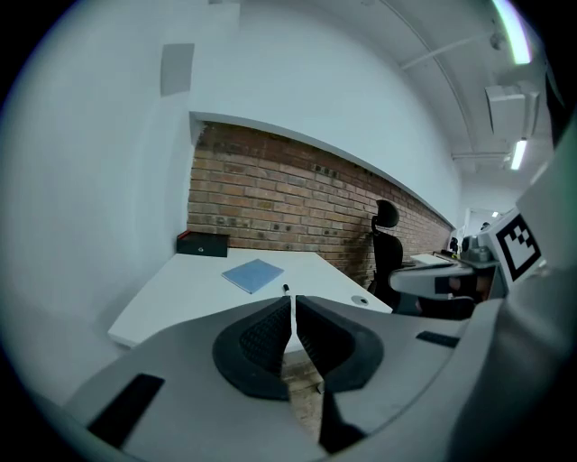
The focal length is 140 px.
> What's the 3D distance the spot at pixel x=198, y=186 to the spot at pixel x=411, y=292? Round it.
0.87 m
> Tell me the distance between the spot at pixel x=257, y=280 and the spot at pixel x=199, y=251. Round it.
0.32 m
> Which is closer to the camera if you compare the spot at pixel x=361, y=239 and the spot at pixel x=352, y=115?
the spot at pixel x=352, y=115
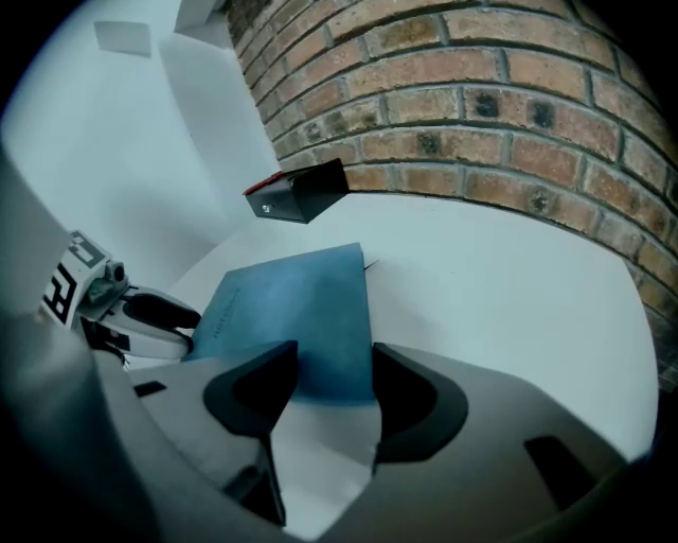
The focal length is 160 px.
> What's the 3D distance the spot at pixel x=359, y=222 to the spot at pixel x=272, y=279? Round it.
0.16 m
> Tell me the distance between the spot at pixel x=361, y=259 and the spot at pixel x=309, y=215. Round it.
0.19 m
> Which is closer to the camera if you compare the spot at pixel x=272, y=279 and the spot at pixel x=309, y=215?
the spot at pixel x=272, y=279
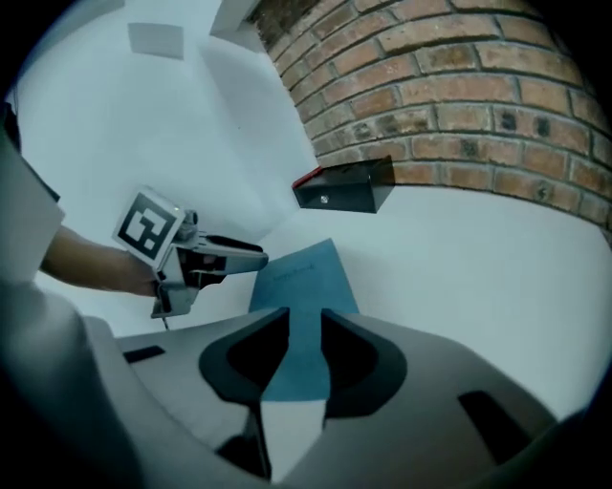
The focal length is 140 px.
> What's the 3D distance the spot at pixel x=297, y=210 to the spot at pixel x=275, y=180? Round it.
0.12 m
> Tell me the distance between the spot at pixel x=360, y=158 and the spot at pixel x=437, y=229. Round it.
0.28 m
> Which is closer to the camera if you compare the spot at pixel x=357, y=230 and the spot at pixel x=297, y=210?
the spot at pixel x=357, y=230
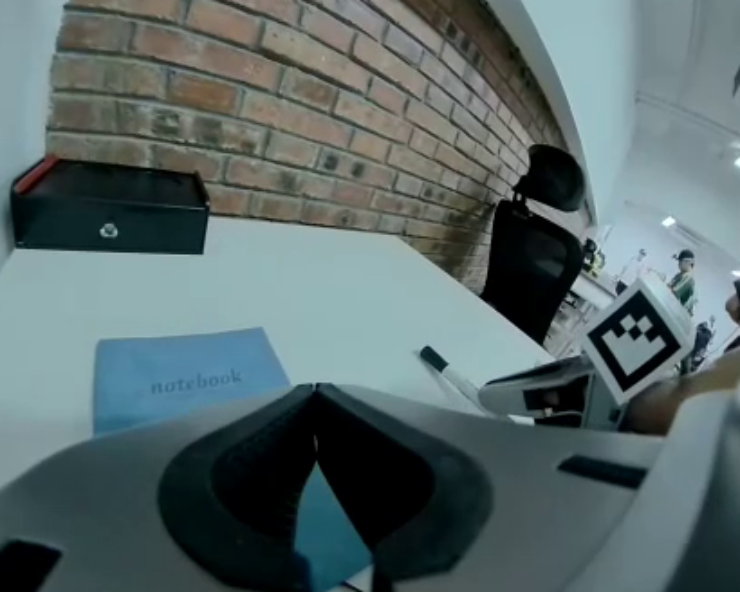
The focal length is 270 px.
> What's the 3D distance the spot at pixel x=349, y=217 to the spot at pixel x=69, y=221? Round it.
0.56 m
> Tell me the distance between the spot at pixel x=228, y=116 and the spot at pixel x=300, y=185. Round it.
0.20 m
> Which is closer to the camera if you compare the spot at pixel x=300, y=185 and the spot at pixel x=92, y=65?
the spot at pixel x=92, y=65
